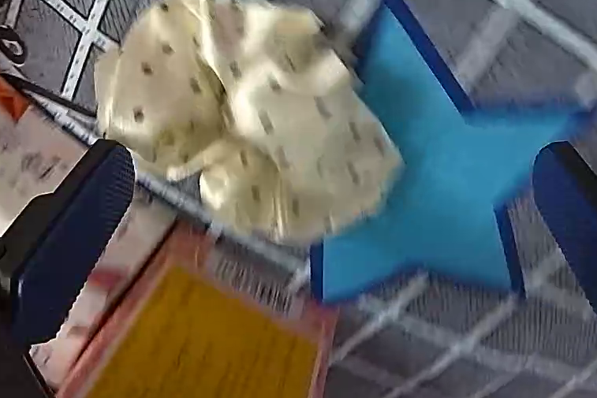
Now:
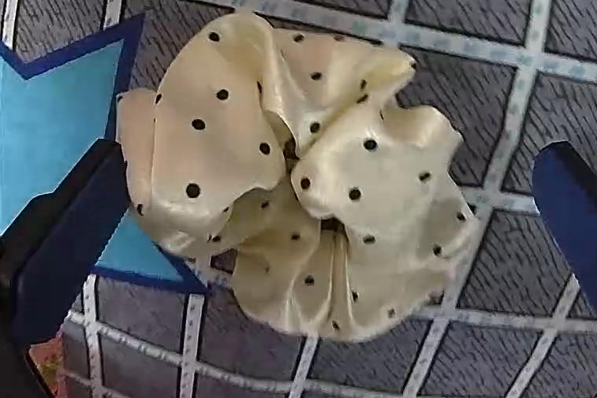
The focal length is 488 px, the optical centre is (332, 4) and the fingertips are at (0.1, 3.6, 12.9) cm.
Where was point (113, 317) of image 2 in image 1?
[424, 307]
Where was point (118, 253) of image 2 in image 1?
[469, 255]
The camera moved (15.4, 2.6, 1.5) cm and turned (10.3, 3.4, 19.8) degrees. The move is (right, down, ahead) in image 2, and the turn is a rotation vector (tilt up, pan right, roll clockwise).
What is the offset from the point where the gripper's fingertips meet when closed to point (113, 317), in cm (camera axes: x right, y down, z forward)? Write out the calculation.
Match in image 1: (424, 307)
Lens distortion: too large to triangulate
Estimated depth ≈ 13.8 cm
Right of the camera ≈ -8.0 cm
Down from the camera ≈ 11.4 cm
Offset = (right, down, depth) − fingertips = (-8.0, 11.4, 13.8) − (0.1, 3.6, 12.9) = (-8.1, 7.8, 0.9) cm
Is that point where the fingertips would close? no
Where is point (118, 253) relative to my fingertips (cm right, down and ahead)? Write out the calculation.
Match in image 1: (469, 255)
Lens distortion: too large to triangulate
Estimated depth ≈ 13.6 cm
Right of the camera ≈ -7.1 cm
Down from the camera ≈ 8.3 cm
Offset = (right, down, depth) − fingertips = (-7.1, 8.3, 13.6) − (0.1, 3.6, 12.9) = (-7.2, 4.7, 0.7) cm
Is that point where the fingertips would close? no
